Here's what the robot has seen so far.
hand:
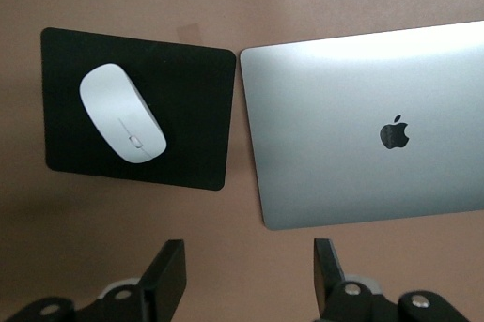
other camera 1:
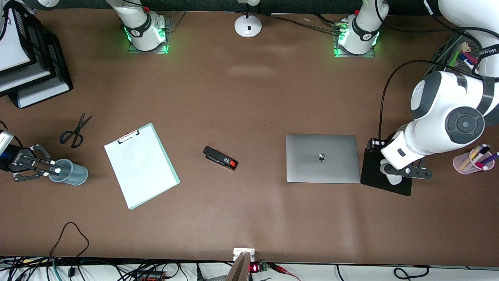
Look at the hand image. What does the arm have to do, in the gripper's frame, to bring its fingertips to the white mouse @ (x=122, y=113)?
Go 0.14 m left, 0.05 m up and 0.21 m forward.
